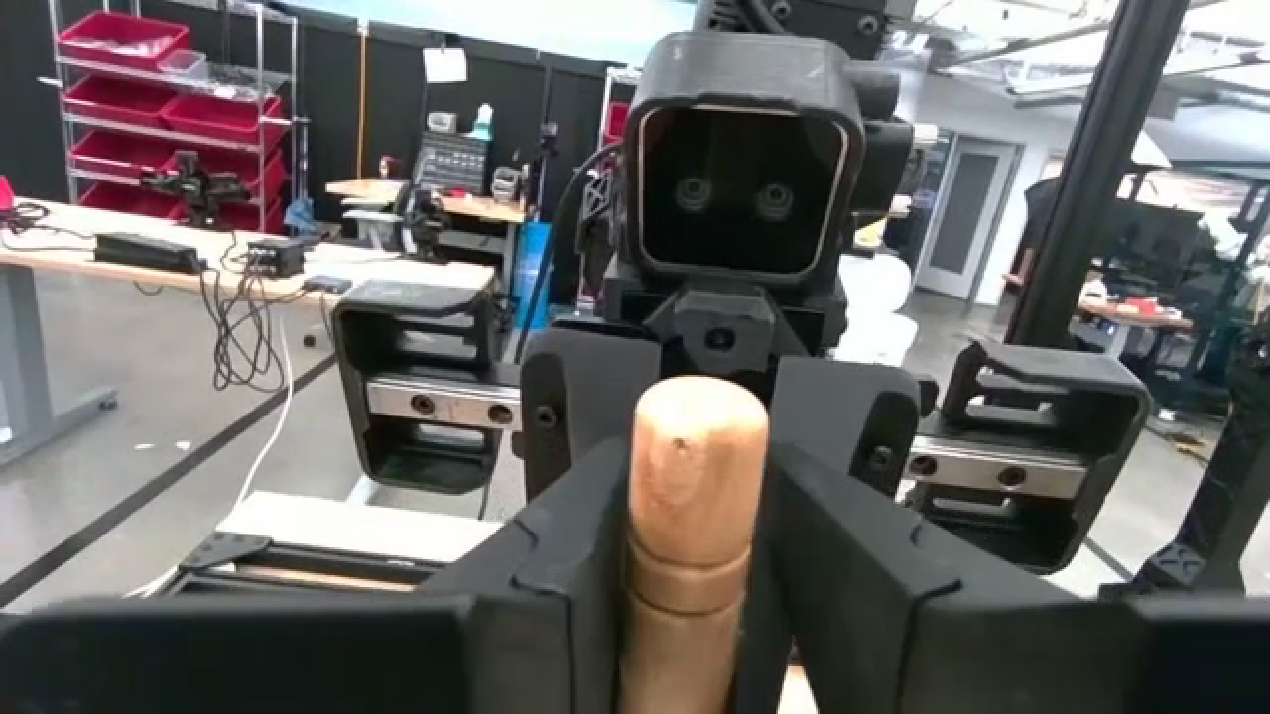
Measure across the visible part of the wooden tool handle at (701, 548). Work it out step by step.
Actual span ≈ 1.5 cm
Opposite edges: (628, 541), (749, 553)
Span in the image = sqrt((749 - 628)^2 + (553 - 541)^2) = 122 px
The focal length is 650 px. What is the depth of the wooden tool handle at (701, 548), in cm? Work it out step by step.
Depth = focal length * actual span / span in the image = 650 * 1.5 / 122 = 8.0 cm
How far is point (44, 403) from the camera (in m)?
2.29
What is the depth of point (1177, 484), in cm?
370.7
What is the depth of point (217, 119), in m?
4.00
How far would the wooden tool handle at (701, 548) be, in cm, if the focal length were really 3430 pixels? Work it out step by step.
Depth = focal length * actual span / span in the image = 3430 * 1.5 / 122 = 42.2 cm
